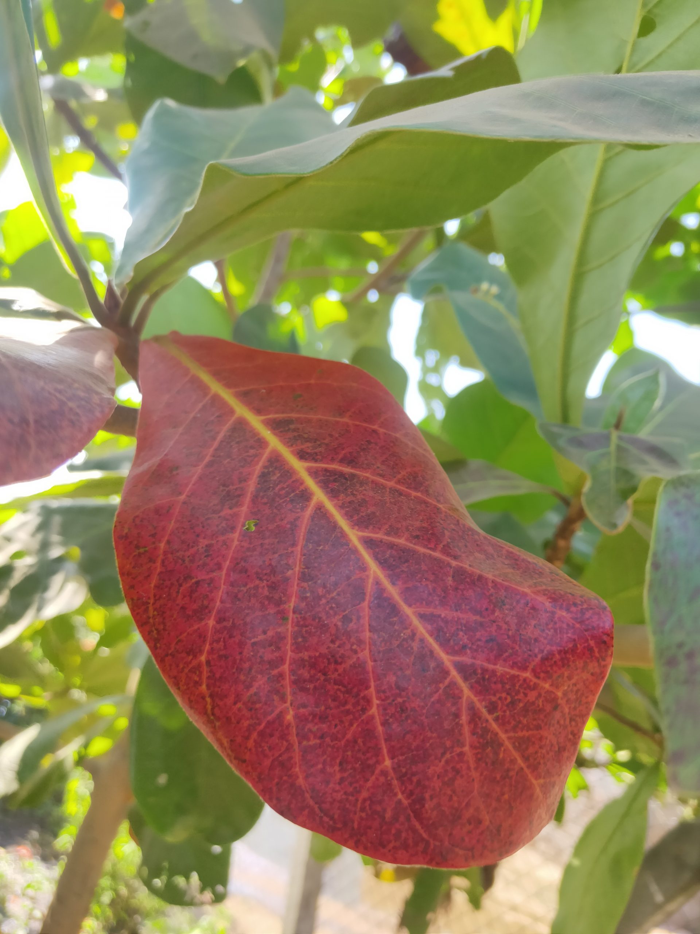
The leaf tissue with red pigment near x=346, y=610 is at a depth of 20 centimeters.
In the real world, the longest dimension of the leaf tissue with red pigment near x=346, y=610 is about 17 centimeters.
